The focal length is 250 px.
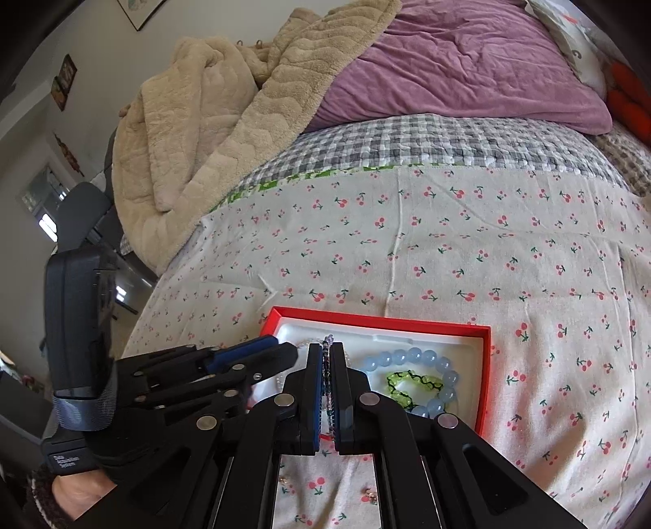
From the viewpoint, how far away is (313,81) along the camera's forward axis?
0.416m

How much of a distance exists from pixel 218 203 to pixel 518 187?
53.5 cm

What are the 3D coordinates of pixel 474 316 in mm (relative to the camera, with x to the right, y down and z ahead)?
(129, 26, 192)

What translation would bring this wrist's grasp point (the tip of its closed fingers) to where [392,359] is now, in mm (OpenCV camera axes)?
(45, 15, 40)

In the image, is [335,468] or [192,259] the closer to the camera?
[335,468]

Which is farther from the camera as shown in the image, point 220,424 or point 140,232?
point 140,232

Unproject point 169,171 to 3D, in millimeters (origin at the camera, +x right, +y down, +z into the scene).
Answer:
(-428, -313, 530)

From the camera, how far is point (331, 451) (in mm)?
174

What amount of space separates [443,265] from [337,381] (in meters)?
0.188

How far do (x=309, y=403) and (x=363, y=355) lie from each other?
0.366 feet

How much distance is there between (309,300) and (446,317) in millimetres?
144

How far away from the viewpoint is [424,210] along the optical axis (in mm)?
283

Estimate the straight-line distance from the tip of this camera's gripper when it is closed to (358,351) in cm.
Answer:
6.4

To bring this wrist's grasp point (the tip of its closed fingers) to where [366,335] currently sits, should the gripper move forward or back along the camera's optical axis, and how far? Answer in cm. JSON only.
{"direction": "forward", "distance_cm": 5.7}

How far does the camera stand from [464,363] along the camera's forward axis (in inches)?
5.79

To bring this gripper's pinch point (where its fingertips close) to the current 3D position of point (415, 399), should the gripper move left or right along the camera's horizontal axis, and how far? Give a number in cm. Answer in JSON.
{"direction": "right", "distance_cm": 5.8}

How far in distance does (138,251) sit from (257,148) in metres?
0.487

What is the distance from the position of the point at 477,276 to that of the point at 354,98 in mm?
453

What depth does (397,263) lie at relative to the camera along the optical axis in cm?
24.8

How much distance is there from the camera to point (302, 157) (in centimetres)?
40.4

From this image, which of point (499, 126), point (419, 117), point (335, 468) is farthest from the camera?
point (419, 117)

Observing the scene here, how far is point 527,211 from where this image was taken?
22.0 centimetres

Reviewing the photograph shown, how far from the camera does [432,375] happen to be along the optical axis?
154 mm

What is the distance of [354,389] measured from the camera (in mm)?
87

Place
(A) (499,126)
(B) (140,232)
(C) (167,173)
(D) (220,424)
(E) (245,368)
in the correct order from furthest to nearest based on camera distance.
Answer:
1. (B) (140,232)
2. (C) (167,173)
3. (A) (499,126)
4. (E) (245,368)
5. (D) (220,424)

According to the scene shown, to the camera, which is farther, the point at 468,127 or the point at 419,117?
the point at 419,117

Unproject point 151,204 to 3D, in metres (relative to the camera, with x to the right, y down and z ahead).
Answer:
(-0.570, -0.267, 0.641)
